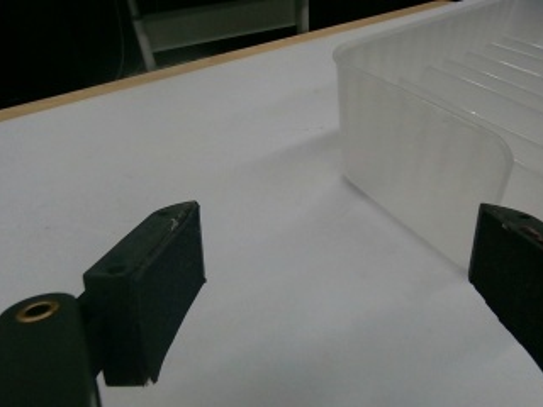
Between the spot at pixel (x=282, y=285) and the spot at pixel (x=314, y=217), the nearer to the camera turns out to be the spot at pixel (x=282, y=285).
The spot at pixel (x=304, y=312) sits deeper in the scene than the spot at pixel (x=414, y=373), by 28mm.
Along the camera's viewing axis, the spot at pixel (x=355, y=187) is 261mm out.
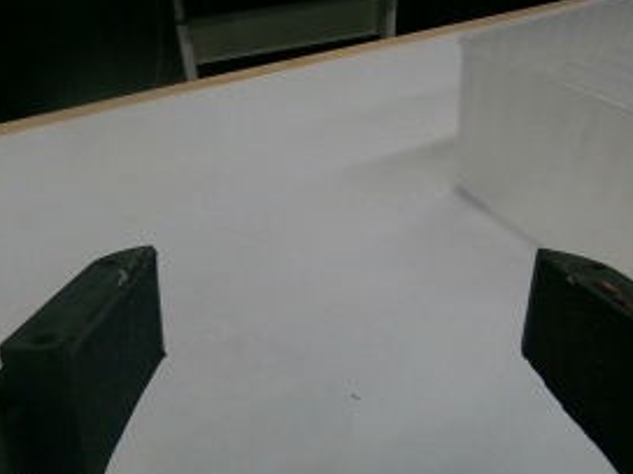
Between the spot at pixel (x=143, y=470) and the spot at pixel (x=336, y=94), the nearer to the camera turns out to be the spot at pixel (x=143, y=470).
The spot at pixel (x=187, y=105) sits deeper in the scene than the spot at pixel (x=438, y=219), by 136mm.
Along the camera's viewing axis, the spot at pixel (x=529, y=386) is 210mm out.
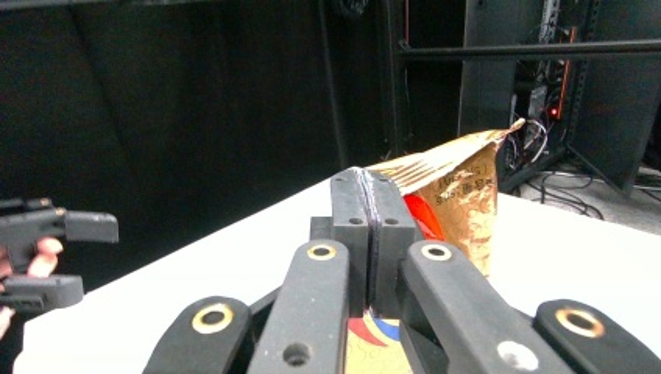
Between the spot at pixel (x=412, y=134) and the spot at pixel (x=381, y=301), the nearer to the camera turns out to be the spot at pixel (x=381, y=301).
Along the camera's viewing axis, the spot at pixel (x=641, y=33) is 1230mm out.
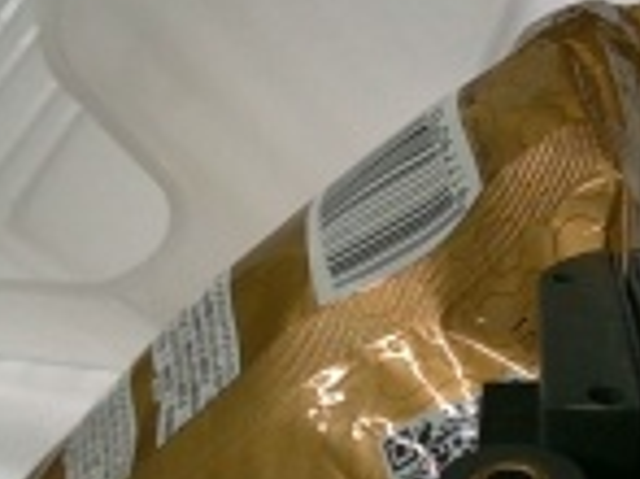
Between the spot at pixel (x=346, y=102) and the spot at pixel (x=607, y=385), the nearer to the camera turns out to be the spot at pixel (x=607, y=385).
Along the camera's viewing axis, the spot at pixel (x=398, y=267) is 116mm out.
